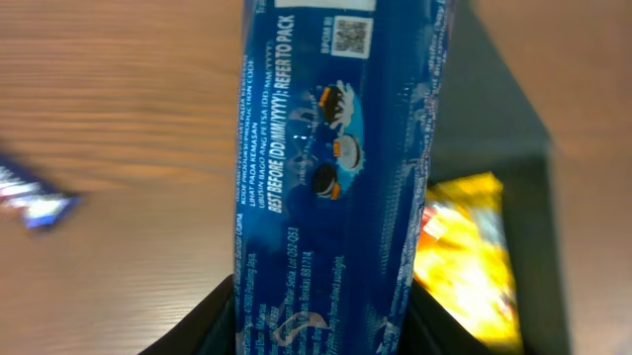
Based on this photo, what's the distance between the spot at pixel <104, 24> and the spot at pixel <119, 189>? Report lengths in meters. around 0.157 meters
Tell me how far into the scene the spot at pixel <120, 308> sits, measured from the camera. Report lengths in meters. around 0.272 meters
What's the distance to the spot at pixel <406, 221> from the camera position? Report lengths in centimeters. around 6.3 centimeters
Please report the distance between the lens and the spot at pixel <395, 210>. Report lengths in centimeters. around 6.1 centimeters
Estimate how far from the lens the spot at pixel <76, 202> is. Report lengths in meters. around 0.279 meters
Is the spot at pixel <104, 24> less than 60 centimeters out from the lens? yes
